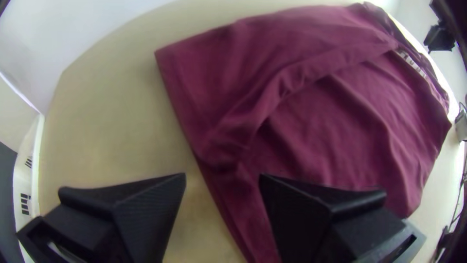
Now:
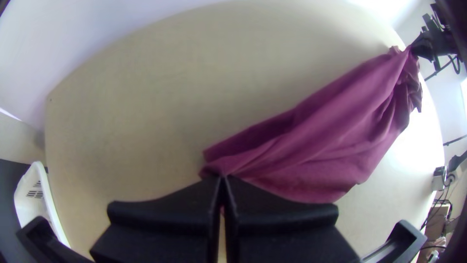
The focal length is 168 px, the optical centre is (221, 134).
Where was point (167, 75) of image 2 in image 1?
[146, 33]
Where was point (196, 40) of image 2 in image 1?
[171, 14]
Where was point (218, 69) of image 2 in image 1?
[181, 21]
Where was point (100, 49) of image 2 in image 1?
[107, 36]
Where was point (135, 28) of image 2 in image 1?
[133, 19]
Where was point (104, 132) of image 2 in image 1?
[94, 73]
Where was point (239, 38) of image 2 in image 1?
[202, 6]
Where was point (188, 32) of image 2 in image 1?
[167, 12]
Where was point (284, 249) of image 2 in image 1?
on the gripper
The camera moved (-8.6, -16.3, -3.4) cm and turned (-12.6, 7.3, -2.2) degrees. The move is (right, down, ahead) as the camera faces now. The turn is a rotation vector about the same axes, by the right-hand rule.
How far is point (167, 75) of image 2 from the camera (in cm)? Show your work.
In image 1: (146, 33)
Lens distortion: too large to triangulate
Depth ≈ 21.7 cm
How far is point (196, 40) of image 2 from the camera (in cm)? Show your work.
In image 1: (171, 14)
Lens distortion: too large to triangulate
Depth ≈ 23.1 cm
